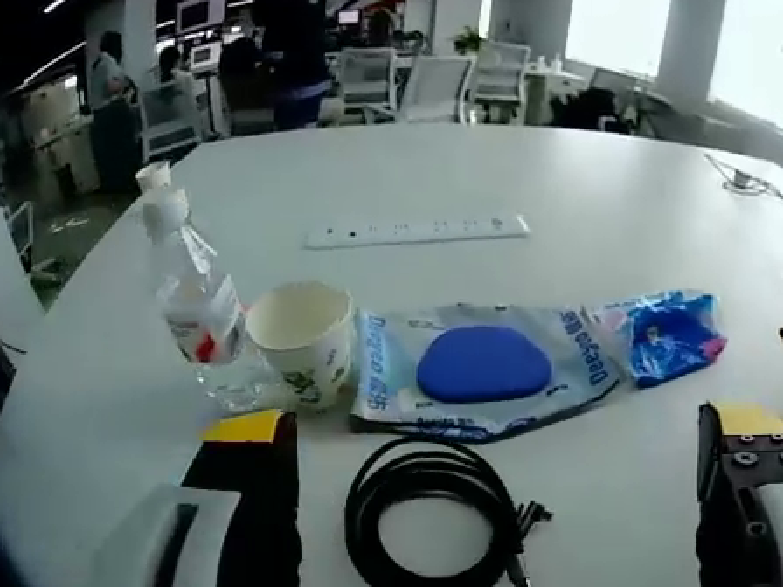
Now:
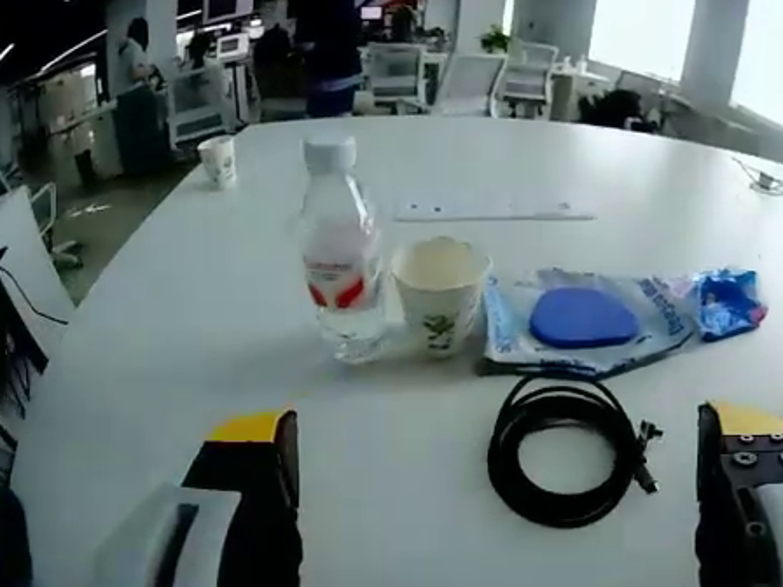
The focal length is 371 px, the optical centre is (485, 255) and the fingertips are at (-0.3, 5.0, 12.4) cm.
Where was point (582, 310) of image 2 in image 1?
[483, 354]
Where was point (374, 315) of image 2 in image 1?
[243, 366]
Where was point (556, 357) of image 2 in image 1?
[439, 415]
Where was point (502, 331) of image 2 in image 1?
[381, 382]
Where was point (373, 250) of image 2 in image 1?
[218, 306]
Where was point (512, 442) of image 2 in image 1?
[372, 513]
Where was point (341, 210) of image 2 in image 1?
[179, 267]
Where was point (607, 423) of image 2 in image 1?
[485, 498]
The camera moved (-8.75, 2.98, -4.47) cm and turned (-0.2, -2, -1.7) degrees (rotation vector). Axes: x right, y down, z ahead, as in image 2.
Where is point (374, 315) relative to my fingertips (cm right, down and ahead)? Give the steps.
Same point in image 1: (243, 366)
Lens distortion: too large to triangulate
Depth ~ 26.2 cm
Right of the camera ~ -8.1 cm
Down from the camera ~ 4.4 cm
From the fingertips = (right, down, depth) - fingertips = (-8.1, 4.4, 26.2) - (-0.3, 5.0, 12.4) = (-7.8, -0.6, 13.8) cm
Would closing now pinch that exact spot? no
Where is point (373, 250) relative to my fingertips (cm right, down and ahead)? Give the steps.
Same point in image 1: (218, 306)
Lens distortion: too large to triangulate
Depth ~ 23.8 cm
Right of the camera ~ -7.5 cm
Down from the camera ~ -0.4 cm
From the fingertips = (right, down, depth) - fingertips = (-7.5, -0.4, 23.8) - (-0.3, 5.0, 12.4) = (-7.2, -5.4, 11.4) cm
Would closing now pinch that exact spot? no
